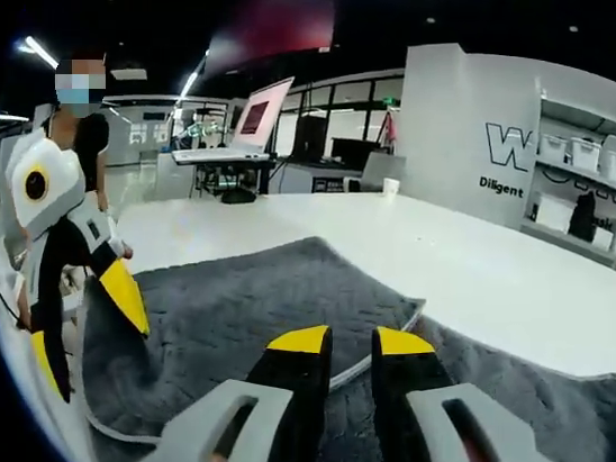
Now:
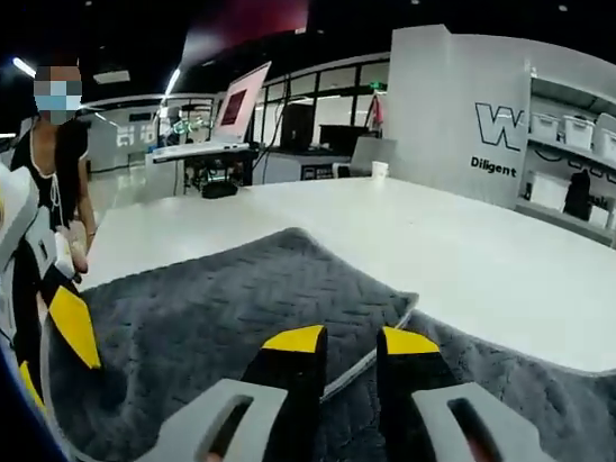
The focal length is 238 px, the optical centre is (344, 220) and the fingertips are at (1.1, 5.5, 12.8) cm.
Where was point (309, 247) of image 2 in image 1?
[329, 255]
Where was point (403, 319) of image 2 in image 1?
[410, 321]
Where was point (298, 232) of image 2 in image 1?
[318, 241]
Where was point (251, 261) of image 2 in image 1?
[275, 264]
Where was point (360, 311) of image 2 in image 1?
[374, 312]
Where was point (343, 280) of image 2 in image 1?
[359, 285]
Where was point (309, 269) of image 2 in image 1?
[329, 274]
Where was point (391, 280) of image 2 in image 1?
[401, 287]
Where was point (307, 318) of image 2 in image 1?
[329, 316]
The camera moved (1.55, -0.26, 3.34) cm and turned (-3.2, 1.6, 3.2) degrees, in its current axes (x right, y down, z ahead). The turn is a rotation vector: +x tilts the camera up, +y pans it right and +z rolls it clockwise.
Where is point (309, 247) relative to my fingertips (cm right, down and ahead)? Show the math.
Same point in image 1: (329, 255)
Lens distortion: small
Without the rotation = (329, 255) rotated by (3.2, -1.6, -3.2) degrees = (324, 243)
Parallax in x = 324 - 309 = 15 px
Pixels from centre = 324 - 344 = -20 px
Depth = (focal length * move right - pixels from centre * move ahead) / parallax = (238 * 1.55 - (-20) * 3.34) / 15 = (368.9 - (-66.8)) / 15 = 435.7 / 15 = 29.0 cm
Right of the camera = (x - centre x) * depth / focal length = (309 - 344) * 29.0 / 238 = -4.3 cm
Down from the camera = (y - centre y) * depth / focal length = (247 - 220) * 29.0 / 238 = 3.3 cm
Offset = (right, down, depth) - fingertips = (-4.3, 3.3, 29.0) - (1.1, 5.5, 12.8) = (-5.4, -2.2, 16.2) cm
Between the fingers? no
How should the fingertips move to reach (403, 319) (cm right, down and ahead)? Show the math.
Same point in image 1: (410, 321)
Lens distortion: too large to triangulate
Estimated depth ~ 17.6 cm
Right of the camera ~ 4.8 cm
Down from the camera ~ 7.9 cm
Offset = (right, down, depth) - fingertips = (4.8, 7.9, 17.6) - (1.1, 5.5, 12.8) = (3.7, 2.4, 4.8) cm
Between the fingers? no
